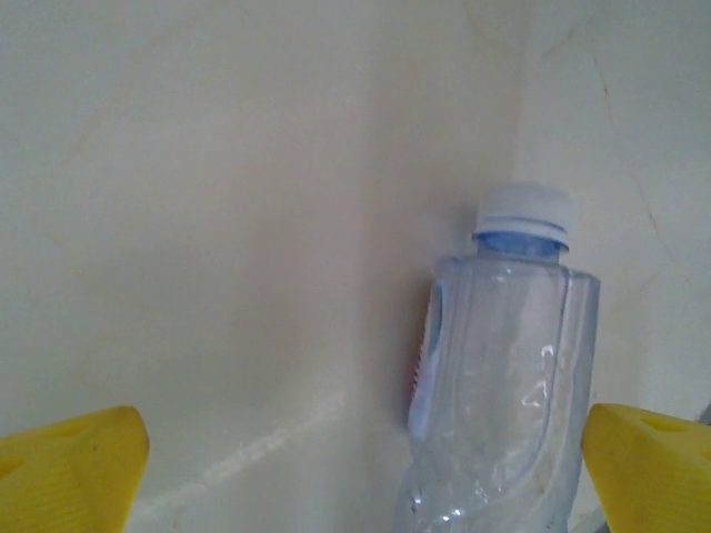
Q: distance from camera to the bottle at (x=506, y=368)? In centimeters, please. A rough figure will do.
A: I'd estimate 14 centimetres.
Q: Verify: the spot at (x=524, y=208) has smaller depth from the camera than the spot at (x=510, y=94). (yes/no)
A: yes
Q: is the spot at (x=304, y=176) further away than 35 centimetres from cam
(yes/no)
A: no
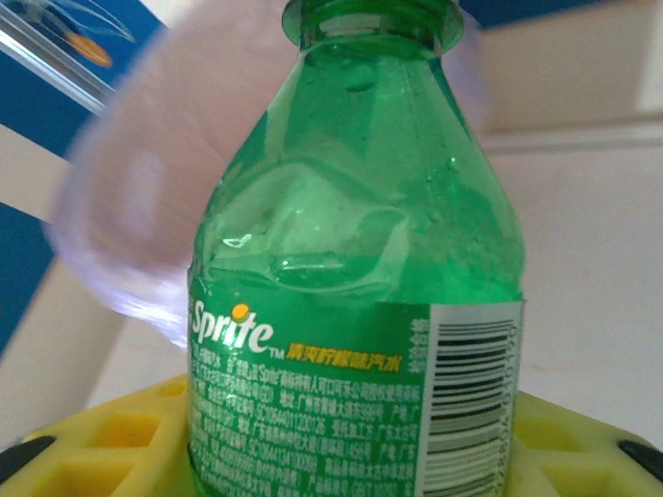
Q: distance from camera to the blurred pink bag at (x=124, y=217)? In centimeters, please. A rough figure will do.
A: I'd estimate 30 centimetres.
Q: Verify: the spot at (x=36, y=258) has smaller depth from the camera than the green bottle at (x=358, y=311). (yes/no)
A: no
Q: is the spot at (x=489, y=38) further away than 50 centimetres from cam
(yes/no)
A: no
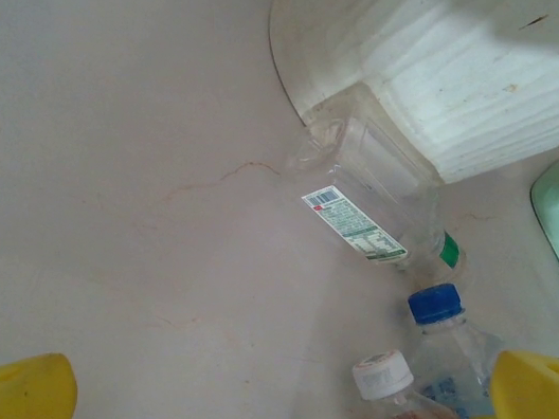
Q: distance from camera to the green cap at (x=450, y=250)? In centimeters, please. A rough figure will do.
A: I'd estimate 29 centimetres.
Q: Verify: the spot at (x=409, y=36) has smaller depth from the camera than the spot at (x=292, y=220). (yes/no)
A: yes
Q: is the spot at (x=73, y=243) further away than 30 centimetres from cam
(yes/no)
A: no
